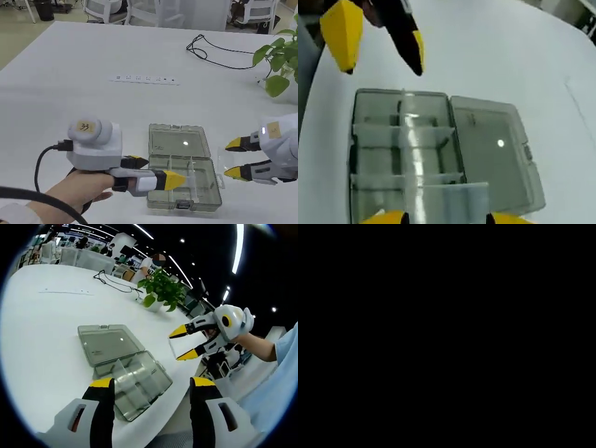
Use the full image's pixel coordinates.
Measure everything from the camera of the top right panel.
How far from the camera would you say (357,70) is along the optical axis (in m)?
0.300

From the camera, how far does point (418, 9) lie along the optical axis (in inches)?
18.12

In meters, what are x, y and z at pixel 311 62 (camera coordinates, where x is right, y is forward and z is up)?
(-0.223, 0.278, 0.085)

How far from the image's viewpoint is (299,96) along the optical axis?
10.00 inches

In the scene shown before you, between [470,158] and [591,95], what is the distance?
51.0 cm

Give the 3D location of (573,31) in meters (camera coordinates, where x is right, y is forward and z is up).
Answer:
(0.653, 0.856, 0.429)

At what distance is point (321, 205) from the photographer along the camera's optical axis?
0.587ft

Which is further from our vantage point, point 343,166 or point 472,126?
point 472,126

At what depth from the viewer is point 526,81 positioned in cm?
41.9

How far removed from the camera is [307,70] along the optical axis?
27.0cm

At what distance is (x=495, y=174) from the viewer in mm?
242

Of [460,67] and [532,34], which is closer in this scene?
[460,67]

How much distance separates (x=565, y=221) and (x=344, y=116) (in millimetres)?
371

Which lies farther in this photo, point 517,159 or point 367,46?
point 367,46

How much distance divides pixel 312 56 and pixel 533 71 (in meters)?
0.465

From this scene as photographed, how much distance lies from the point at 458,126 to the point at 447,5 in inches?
16.15

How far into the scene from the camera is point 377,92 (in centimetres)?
23.4
